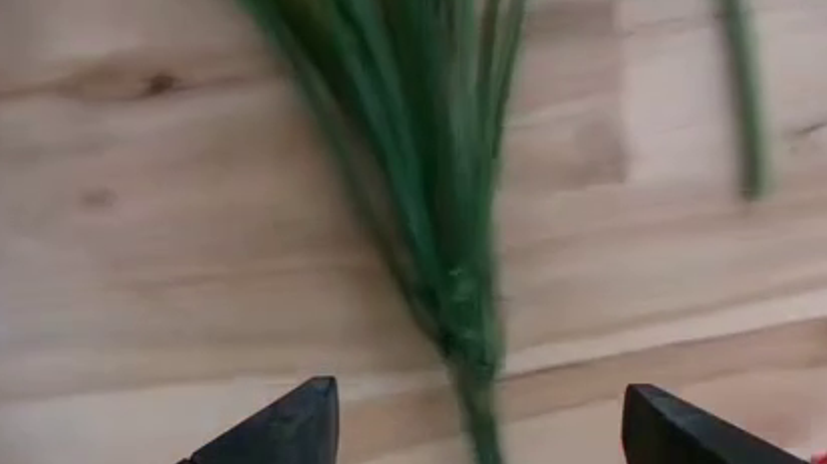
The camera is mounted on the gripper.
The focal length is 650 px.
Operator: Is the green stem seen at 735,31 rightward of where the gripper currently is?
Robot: yes
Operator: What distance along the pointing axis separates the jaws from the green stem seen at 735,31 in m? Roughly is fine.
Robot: 0.09 m
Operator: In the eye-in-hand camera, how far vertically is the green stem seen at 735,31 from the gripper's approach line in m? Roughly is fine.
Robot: up: 0.06 m
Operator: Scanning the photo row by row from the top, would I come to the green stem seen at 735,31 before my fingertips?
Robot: yes
